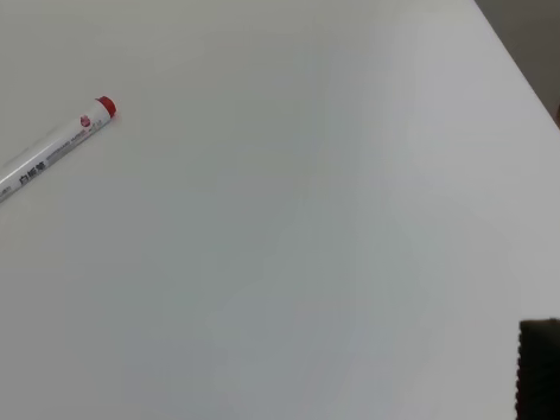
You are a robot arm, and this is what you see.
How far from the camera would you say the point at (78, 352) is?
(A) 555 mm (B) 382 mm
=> B
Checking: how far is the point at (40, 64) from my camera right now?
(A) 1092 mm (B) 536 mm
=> B
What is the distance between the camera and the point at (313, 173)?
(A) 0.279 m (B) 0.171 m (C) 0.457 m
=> C
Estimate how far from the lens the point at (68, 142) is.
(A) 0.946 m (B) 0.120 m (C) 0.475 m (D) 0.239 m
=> C
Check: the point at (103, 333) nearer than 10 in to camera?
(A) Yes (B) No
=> B
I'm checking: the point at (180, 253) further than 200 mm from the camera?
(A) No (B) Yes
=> B
